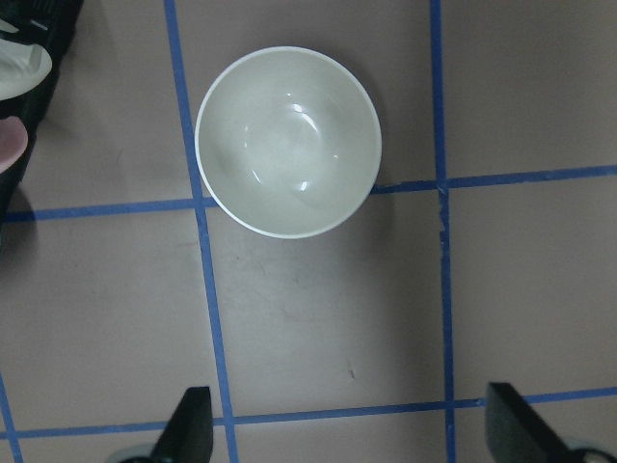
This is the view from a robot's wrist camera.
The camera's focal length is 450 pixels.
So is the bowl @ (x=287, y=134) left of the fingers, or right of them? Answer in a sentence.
To reach the bowl @ (x=287, y=134), the hand has to go left.
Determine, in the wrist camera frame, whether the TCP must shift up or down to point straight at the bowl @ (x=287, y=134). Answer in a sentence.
For pointing at the bowl @ (x=287, y=134), the required shift in the wrist image is up.
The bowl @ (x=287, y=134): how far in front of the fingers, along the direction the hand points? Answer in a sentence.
Looking down the gripper's axis, the fingertips are behind the bowl @ (x=287, y=134) by 284 millimeters.
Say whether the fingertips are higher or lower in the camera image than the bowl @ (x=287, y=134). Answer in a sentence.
The fingertips are lower in the camera image.
